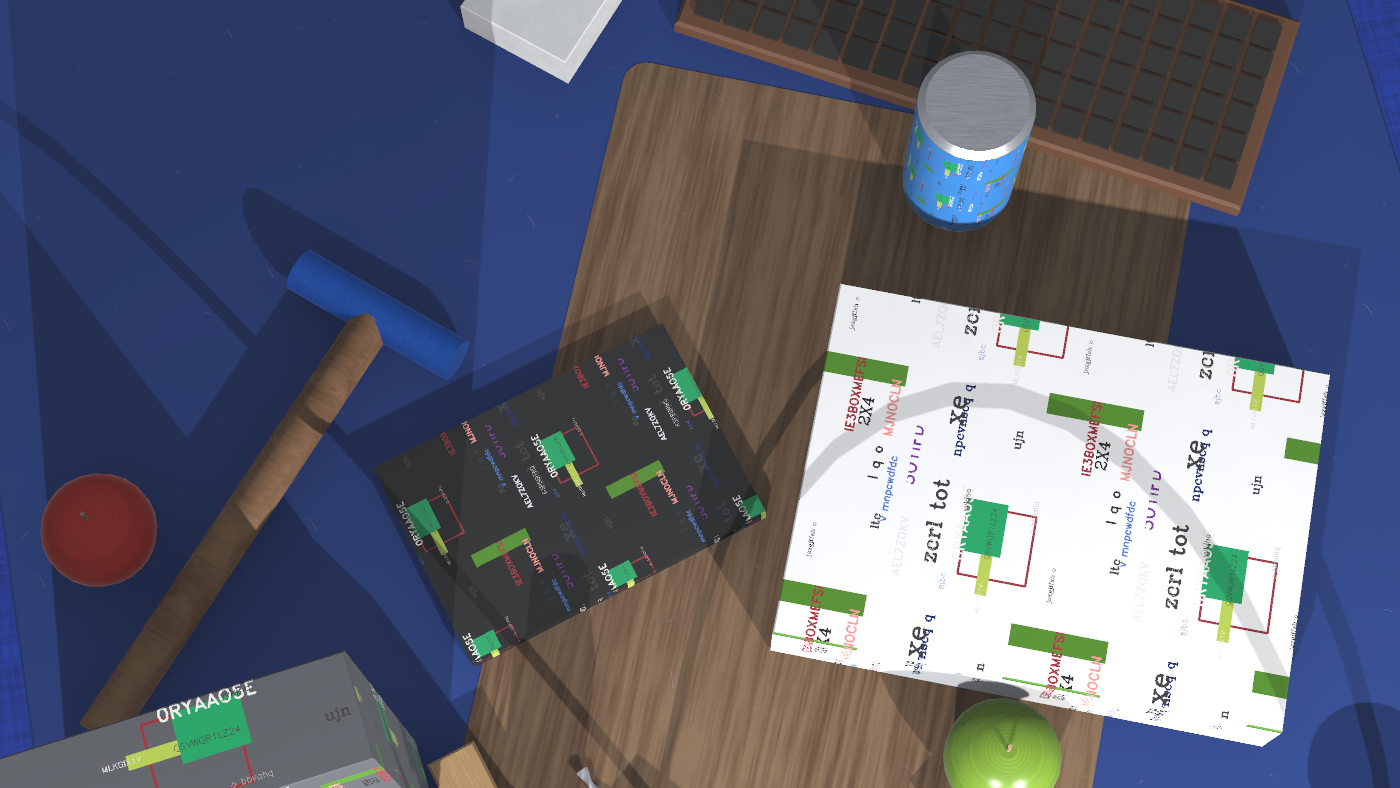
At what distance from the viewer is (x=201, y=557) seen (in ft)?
4.616

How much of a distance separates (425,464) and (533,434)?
6.5cm

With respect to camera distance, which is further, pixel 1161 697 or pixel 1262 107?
pixel 1262 107

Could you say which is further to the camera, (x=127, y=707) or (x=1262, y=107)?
(x=1262, y=107)

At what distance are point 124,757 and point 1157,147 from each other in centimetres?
71.7

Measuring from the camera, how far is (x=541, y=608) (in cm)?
141.0

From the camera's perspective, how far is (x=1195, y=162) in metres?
1.480

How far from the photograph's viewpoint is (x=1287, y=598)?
1.368m

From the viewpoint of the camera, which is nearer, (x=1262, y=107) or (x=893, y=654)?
(x=893, y=654)

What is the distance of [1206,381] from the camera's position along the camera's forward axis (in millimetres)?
1403

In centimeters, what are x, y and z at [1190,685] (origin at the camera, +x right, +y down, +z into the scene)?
(26.8, 15.9, 135.5)

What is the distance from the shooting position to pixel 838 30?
1507 millimetres

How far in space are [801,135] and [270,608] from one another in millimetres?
423

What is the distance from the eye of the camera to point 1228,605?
4.485 ft

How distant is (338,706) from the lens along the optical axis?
112.1 cm

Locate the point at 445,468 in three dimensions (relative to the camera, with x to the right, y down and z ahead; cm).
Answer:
(-14.7, 4.3, 143.3)

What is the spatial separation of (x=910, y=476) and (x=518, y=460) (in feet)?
0.746
